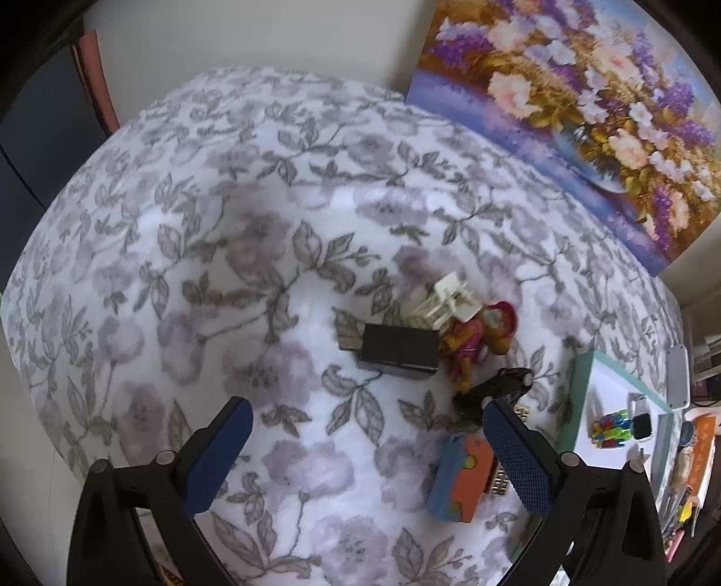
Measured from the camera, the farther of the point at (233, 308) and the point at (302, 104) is the point at (302, 104).
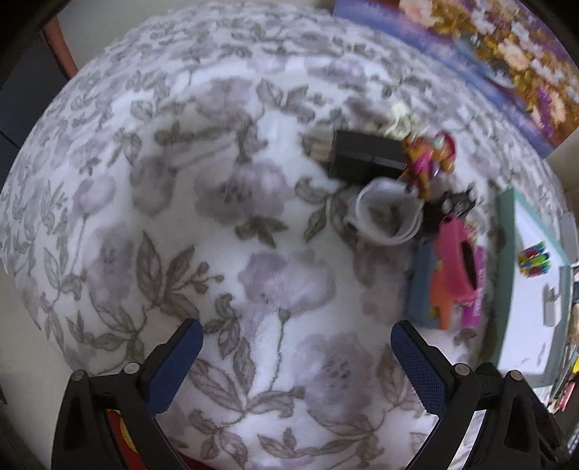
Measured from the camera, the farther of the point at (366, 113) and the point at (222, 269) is the point at (366, 113).
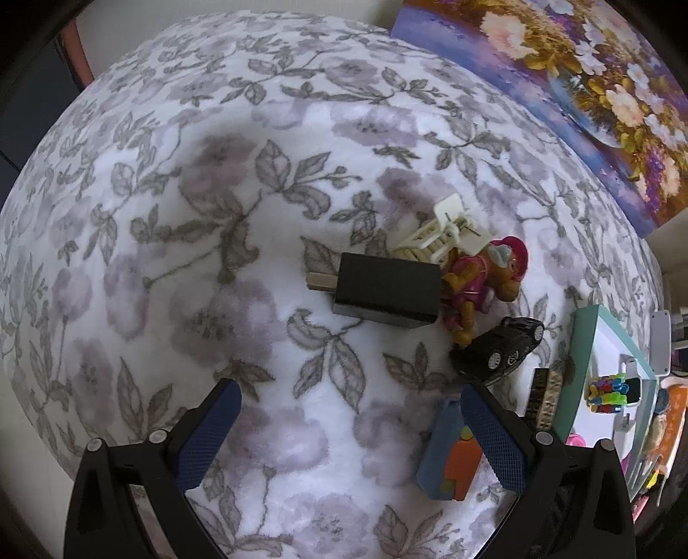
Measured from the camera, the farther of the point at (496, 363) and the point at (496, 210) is the point at (496, 210).
